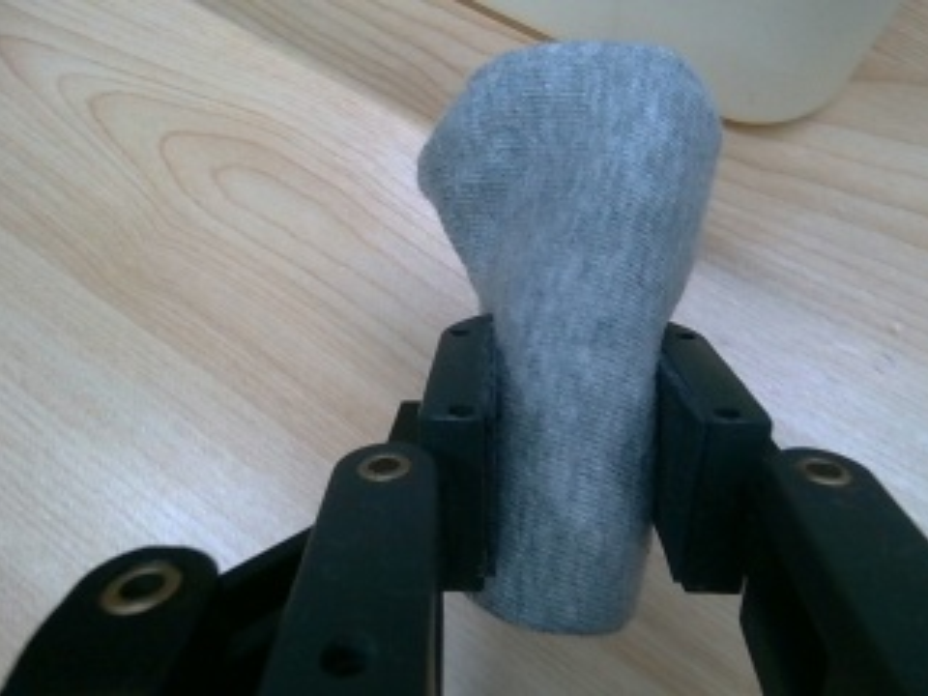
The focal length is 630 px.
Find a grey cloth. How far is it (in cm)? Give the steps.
Location: (569, 158)
Opposite edges: (488, 608), (589, 46)
Size in pixels = sqrt((589 - 488)^2 + (608 - 46)^2) = 571 px
Actual size: about 7.6 cm
Distance from the camera = focal length * actual size / size in pixels = 630 * 7.6 / 571 = 8.4 cm
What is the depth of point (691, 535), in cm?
7.7
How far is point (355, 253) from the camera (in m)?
0.165
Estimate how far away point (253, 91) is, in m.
0.186
